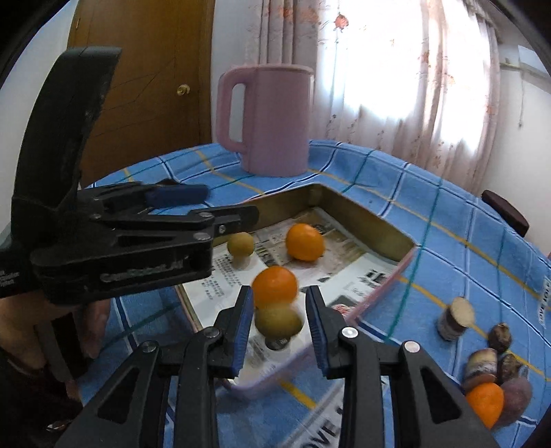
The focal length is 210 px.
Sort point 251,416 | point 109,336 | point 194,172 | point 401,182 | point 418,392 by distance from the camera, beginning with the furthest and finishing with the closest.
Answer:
point 194,172
point 401,182
point 109,336
point 251,416
point 418,392

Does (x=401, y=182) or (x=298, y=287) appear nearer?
(x=298, y=287)

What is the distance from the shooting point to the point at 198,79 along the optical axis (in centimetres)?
73.7

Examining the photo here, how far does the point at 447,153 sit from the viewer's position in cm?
115.5

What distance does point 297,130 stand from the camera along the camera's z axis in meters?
0.344

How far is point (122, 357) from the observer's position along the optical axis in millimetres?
113

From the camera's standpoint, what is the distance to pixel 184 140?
2.900 feet

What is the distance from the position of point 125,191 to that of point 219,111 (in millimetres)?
253

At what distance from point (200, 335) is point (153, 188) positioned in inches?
4.73

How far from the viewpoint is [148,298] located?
0.161 m

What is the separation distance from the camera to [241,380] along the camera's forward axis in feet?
0.386

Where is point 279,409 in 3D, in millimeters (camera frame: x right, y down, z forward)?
(1, 111, 103)

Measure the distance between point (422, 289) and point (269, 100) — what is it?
1.160ft

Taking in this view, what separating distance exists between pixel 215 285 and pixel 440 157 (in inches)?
69.05

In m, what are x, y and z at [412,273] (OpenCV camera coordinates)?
(0.152, 0.041, 0.201)

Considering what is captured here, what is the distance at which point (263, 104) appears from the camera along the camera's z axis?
309mm

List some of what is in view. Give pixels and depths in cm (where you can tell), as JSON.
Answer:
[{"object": "metal tray", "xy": [358, 210], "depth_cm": 22.1}, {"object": "yellow-green fruit", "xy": [241, 244], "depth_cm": 19.0}, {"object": "small jar", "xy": [453, 319]}, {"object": "pink jug", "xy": [272, 117], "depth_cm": 32.3}]

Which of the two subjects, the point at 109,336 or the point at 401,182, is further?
the point at 401,182
